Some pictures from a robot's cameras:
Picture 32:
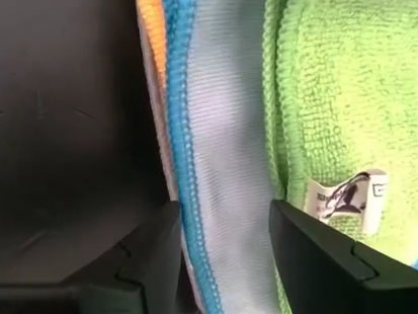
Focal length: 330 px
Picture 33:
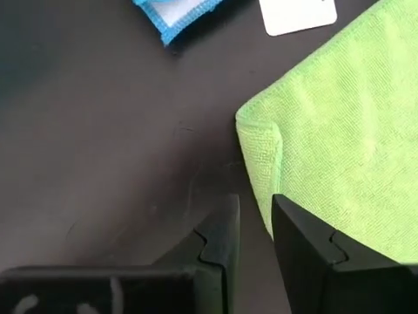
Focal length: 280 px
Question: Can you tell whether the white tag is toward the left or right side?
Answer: Right.

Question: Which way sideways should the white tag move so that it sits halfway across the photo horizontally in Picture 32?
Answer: Left.

